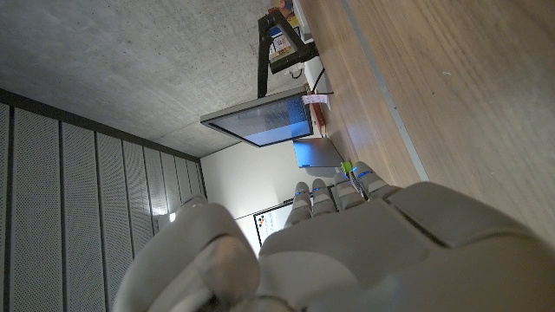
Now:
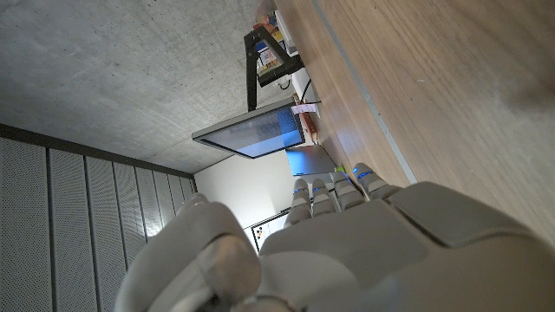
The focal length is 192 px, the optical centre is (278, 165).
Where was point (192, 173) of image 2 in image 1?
[198, 157]
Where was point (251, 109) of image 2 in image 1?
[260, 96]
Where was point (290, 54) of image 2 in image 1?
[305, 41]
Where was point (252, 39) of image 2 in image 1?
[266, 23]
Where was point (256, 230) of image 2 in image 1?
[258, 217]
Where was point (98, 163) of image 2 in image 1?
[108, 140]
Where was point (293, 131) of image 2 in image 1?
[302, 121]
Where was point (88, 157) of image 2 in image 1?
[98, 133]
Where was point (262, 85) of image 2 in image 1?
[273, 72]
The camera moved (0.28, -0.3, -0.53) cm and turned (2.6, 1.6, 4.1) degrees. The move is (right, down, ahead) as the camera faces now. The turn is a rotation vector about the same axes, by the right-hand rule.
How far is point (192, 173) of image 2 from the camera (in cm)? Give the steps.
In image 1: (198, 157)
Lens distortion: small
With the camera's turn undone = (198, 157) rotated by (-2.6, -1.6, -4.1) degrees = (192, 172)
Shift in y = 172 - 173 = -1 px, too small to triangulate
Depth ≈ 260.9 cm
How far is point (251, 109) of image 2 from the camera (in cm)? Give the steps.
In image 1: (260, 96)
Lens distortion: small, but non-square pixels can throw off triangulation
Depth ≈ 92.7 cm
